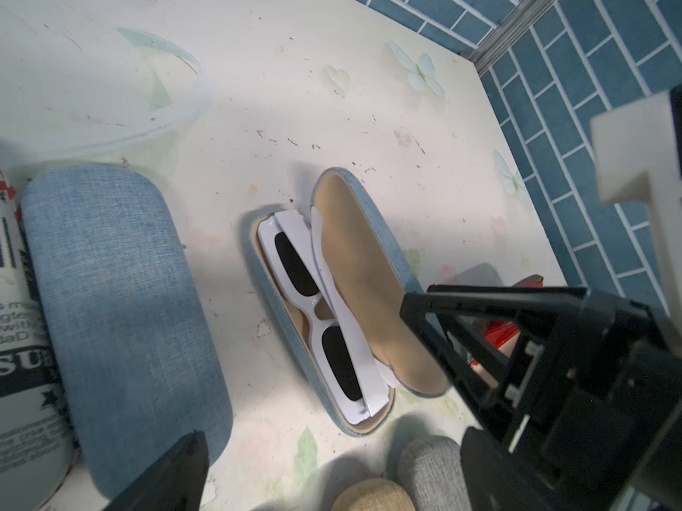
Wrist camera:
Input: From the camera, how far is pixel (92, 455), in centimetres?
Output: 11 cm from the camera.
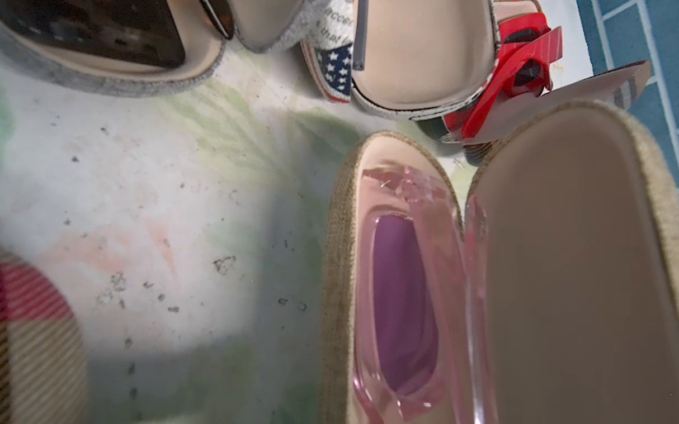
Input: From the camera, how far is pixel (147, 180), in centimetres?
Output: 11 cm from the camera.
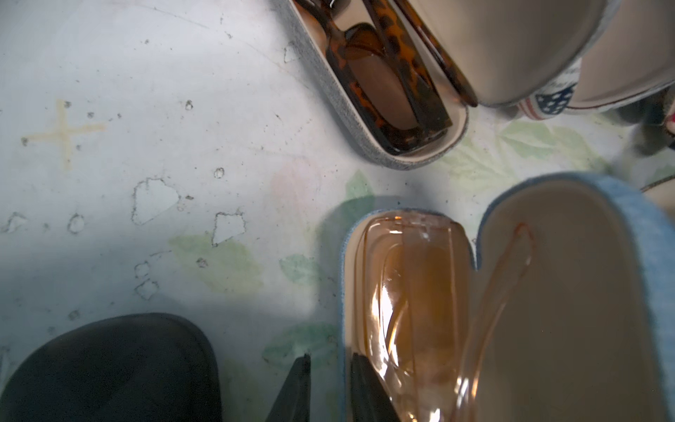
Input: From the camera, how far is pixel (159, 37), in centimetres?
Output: 12 cm from the camera.
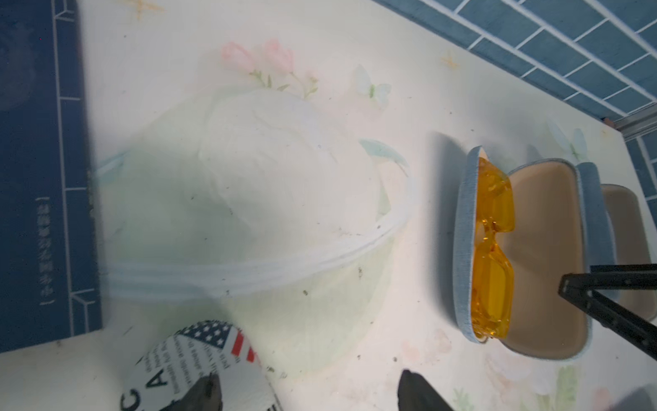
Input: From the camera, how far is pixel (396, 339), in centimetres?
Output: 21 cm from the camera.
